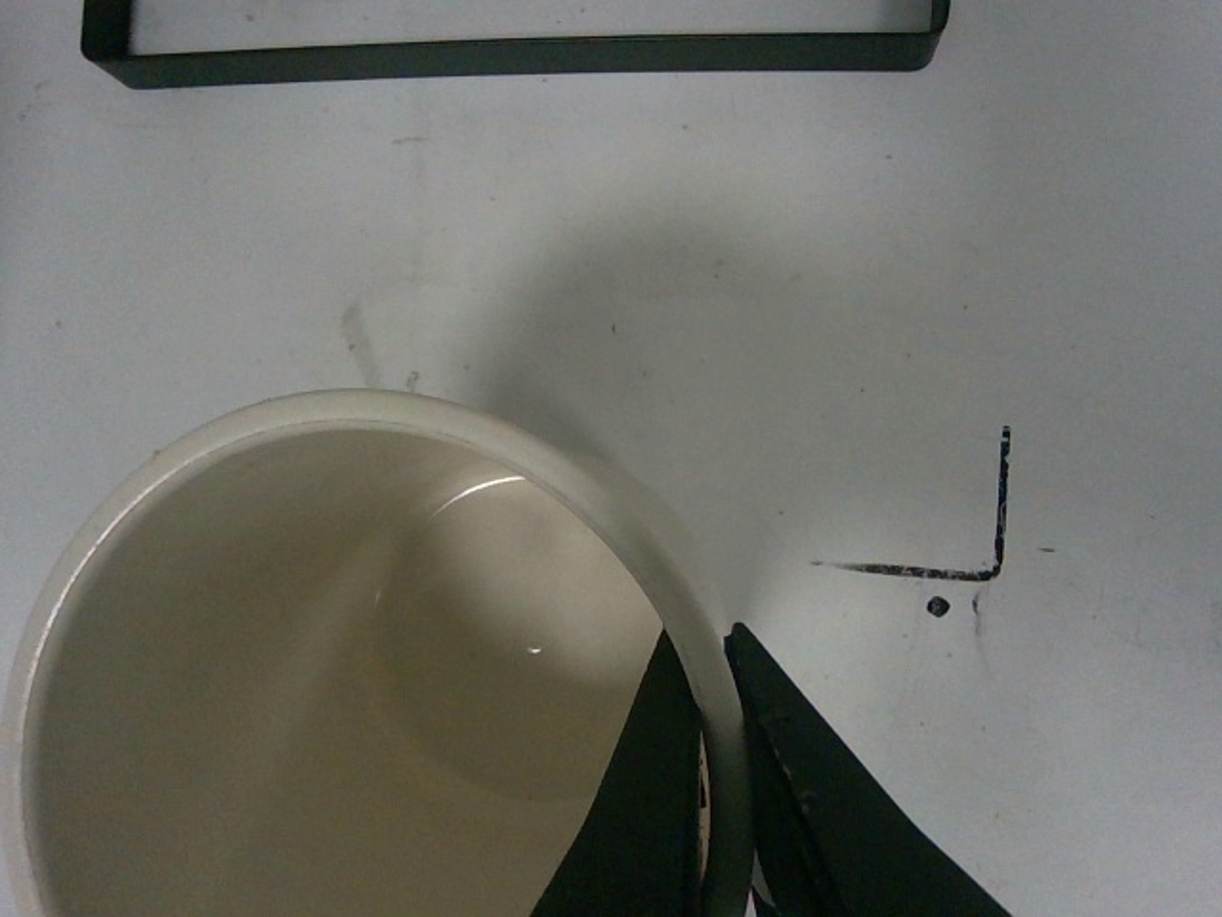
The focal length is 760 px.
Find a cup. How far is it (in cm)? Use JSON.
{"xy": [333, 660], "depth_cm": 15.4}
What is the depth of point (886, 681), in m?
0.173
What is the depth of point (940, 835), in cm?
17.0
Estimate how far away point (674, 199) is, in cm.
18.7
